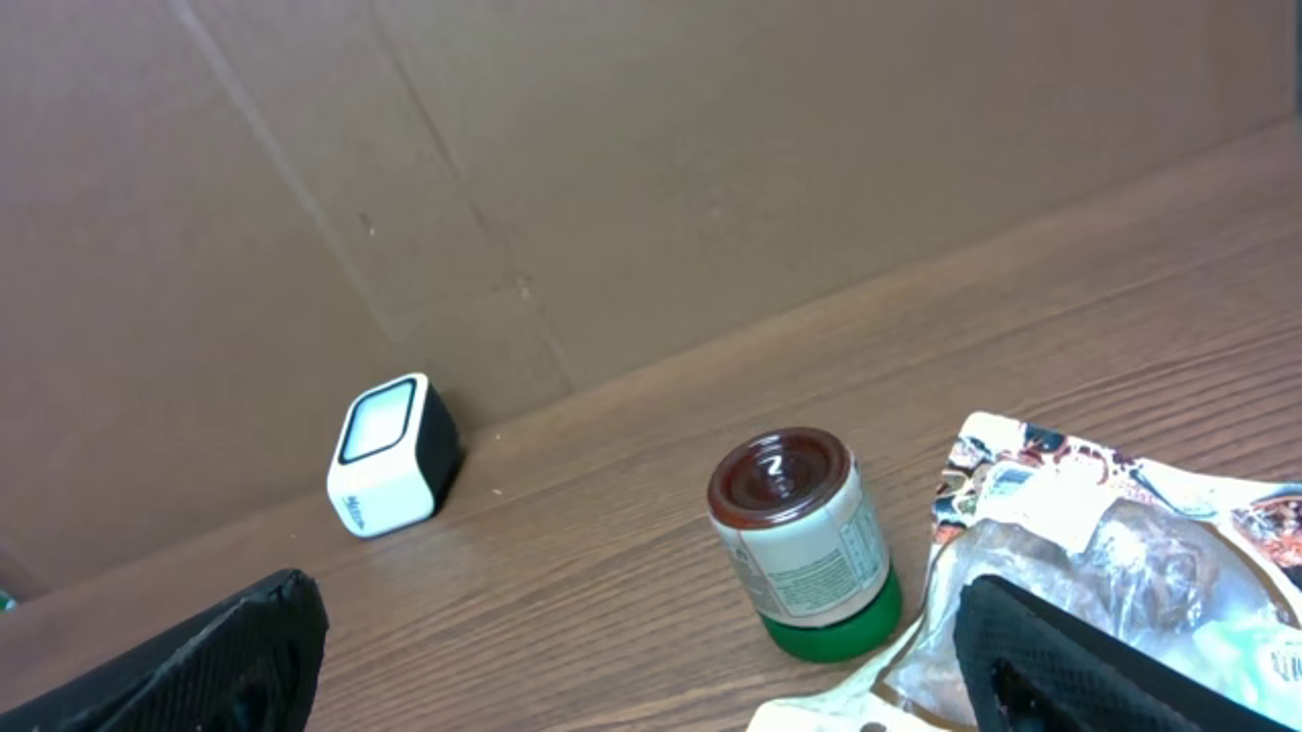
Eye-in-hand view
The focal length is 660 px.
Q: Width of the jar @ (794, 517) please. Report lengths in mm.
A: 60
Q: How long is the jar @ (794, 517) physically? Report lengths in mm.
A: 99
